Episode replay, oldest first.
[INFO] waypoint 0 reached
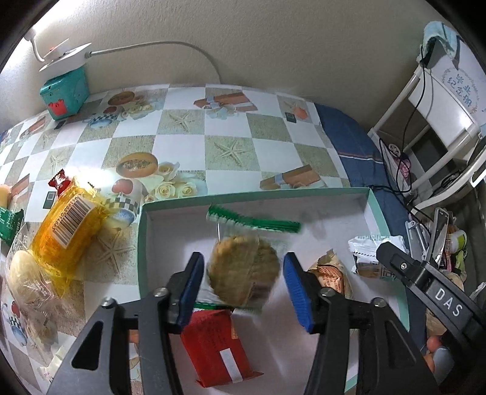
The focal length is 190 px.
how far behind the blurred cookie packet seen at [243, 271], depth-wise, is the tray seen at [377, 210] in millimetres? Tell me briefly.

by 109mm

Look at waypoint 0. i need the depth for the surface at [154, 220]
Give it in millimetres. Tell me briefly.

About 158mm.

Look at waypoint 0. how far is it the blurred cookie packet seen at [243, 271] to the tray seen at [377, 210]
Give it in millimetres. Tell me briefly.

Close to 225mm.

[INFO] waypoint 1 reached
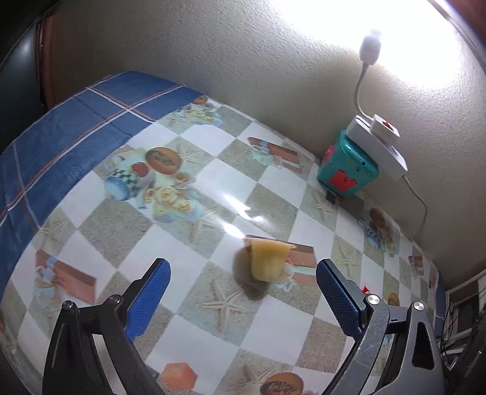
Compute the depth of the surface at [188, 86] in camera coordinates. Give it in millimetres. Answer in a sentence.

It's 332mm away.

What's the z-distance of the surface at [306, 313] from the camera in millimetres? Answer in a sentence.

It's 172mm away.

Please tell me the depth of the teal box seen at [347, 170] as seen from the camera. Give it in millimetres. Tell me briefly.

About 246mm.

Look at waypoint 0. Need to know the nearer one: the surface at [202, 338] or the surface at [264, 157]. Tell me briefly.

the surface at [202, 338]

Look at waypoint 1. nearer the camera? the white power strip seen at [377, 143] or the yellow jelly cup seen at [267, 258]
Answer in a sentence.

The yellow jelly cup is closer.

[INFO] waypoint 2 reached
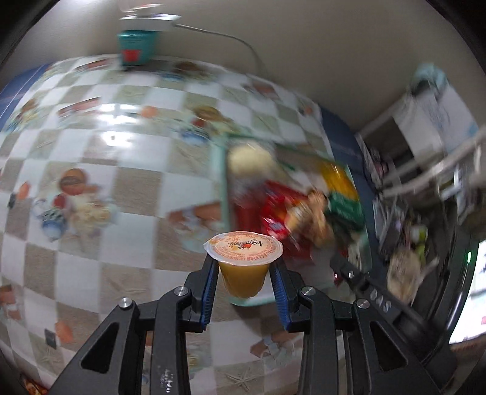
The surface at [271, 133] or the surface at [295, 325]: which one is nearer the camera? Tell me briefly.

The surface at [295, 325], it seems.

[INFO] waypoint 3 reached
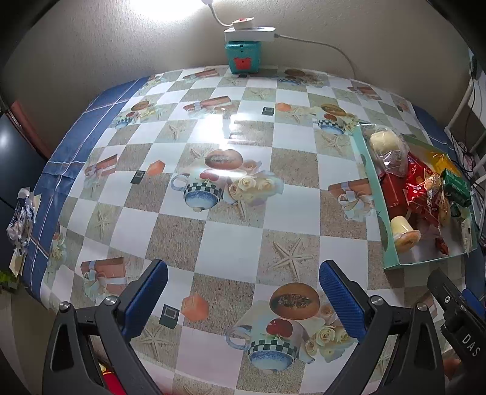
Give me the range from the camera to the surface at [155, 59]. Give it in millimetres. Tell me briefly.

Roughly 391mm.

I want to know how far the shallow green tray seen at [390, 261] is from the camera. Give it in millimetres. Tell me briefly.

Around 158mm.

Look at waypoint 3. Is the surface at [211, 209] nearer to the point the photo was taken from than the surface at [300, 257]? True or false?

False

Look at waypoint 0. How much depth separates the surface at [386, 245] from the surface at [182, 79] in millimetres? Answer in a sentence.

It's 157mm farther away.

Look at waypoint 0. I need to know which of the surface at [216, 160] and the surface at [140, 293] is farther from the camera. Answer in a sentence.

The surface at [216, 160] is deeper.

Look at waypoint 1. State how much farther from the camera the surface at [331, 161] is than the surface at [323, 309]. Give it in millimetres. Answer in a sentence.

The surface at [331, 161] sits 81mm further back.

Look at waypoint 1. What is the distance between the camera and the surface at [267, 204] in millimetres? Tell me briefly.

Roughly 232mm from the viewpoint.

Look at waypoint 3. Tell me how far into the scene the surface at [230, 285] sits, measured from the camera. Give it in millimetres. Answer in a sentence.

It's about 181mm away.

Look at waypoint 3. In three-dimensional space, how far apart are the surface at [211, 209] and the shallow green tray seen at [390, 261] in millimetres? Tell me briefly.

Roughly 225mm in a straight line.

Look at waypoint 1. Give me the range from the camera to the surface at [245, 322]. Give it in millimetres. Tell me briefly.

152mm or so.

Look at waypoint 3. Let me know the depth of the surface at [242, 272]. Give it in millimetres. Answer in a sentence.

The surface at [242, 272] sits about 187mm away.

